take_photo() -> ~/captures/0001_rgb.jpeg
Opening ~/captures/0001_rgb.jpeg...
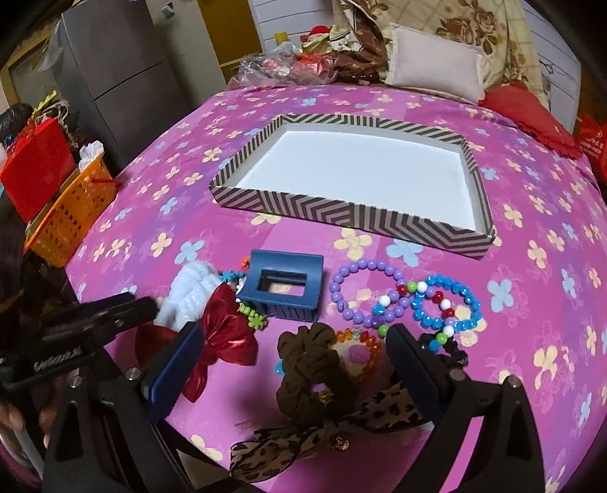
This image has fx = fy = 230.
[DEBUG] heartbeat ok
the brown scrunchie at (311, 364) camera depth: 0.139 metres
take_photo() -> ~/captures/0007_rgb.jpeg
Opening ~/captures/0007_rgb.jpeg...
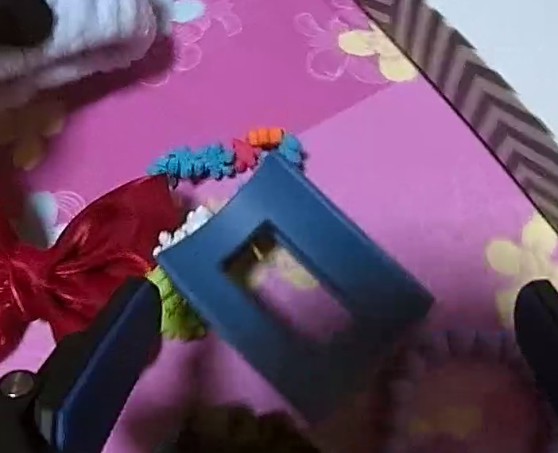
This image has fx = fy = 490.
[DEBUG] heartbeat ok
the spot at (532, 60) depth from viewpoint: 0.181 metres
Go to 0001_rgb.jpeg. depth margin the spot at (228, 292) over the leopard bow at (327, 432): 0.068 metres
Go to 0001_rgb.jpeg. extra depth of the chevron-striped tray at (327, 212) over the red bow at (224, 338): 0.049 metres
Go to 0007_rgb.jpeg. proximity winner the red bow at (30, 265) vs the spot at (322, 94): the red bow at (30, 265)
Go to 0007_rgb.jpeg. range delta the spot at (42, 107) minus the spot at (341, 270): 0.060 metres
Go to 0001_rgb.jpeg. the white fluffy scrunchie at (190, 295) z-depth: 0.188 metres
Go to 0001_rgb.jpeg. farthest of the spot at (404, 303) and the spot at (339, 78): the spot at (339, 78)
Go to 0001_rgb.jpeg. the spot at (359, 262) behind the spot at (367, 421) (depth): 0.092 metres
